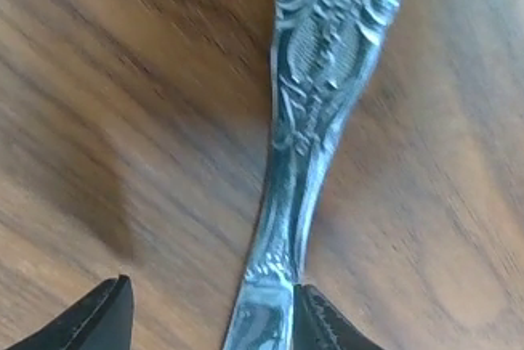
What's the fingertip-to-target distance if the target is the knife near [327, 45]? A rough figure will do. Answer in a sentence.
I estimate 3 inches.
